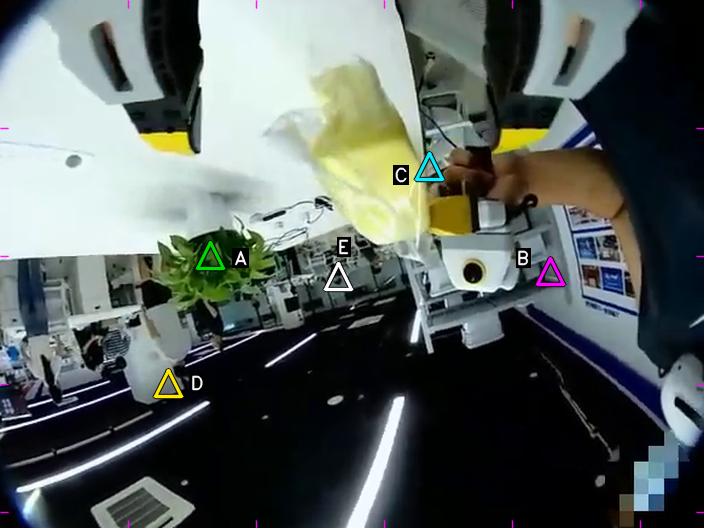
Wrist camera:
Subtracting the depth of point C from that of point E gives 4.78 m.
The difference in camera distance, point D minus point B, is 1.58 m.
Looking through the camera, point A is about 0.54 m away.
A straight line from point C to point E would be 4.91 m long.
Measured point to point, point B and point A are 2.99 m apart.
